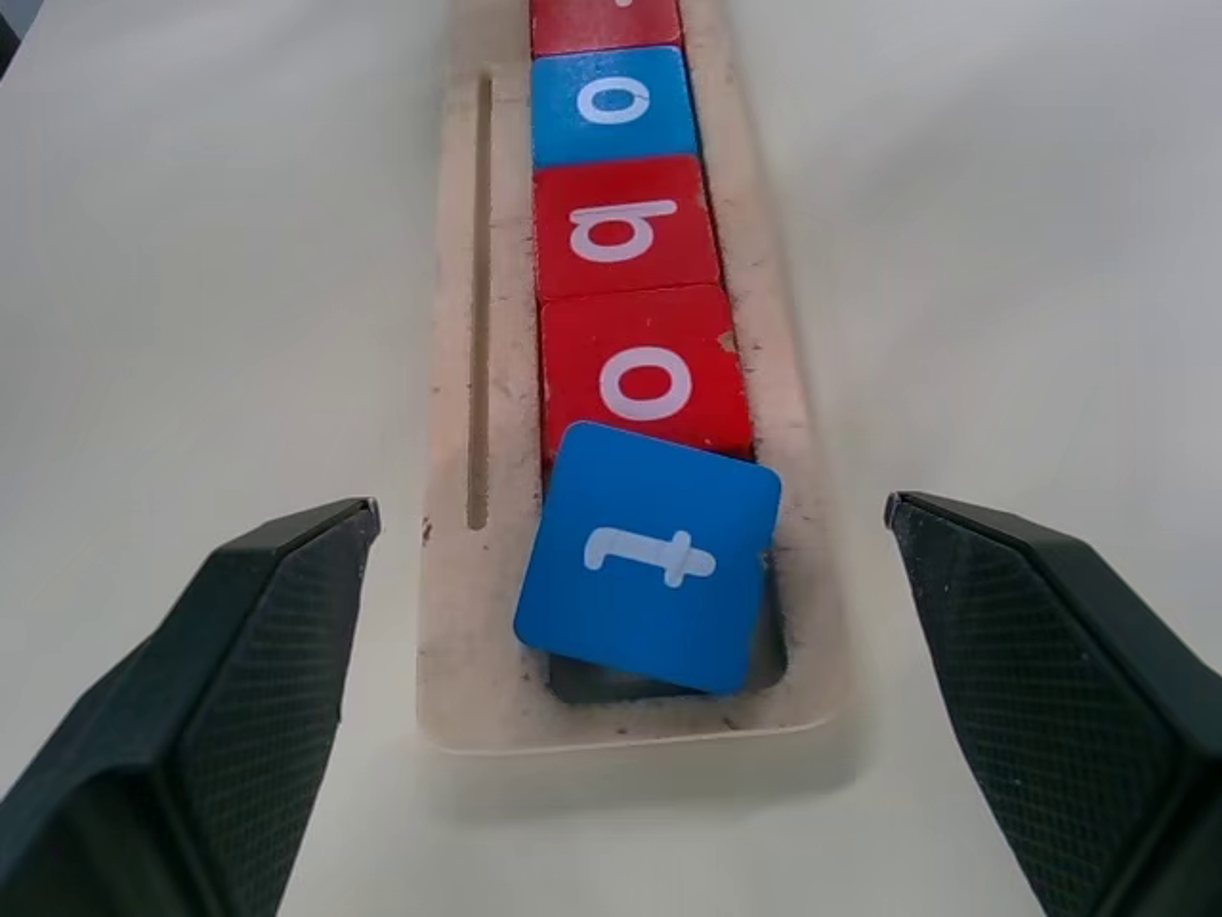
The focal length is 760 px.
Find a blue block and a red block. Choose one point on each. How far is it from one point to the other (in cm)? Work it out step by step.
Blue block: at (646, 572), depth: about 10.0 cm
Red block: at (621, 228), depth: about 13.5 cm
Gap in the image plane: about 5.6 cm
Depth gap = 13.5 - 10.0 = 3.5 cm
Distance = sqrt(gap in the image plane^2 + depth gap^2) = sqrt(5.6^2 + 3.5^2) = 6.6 cm
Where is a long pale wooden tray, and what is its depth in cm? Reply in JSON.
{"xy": [485, 702], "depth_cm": 10.8}
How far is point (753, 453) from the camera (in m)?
0.116
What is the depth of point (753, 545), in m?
0.101
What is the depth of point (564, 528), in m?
0.102
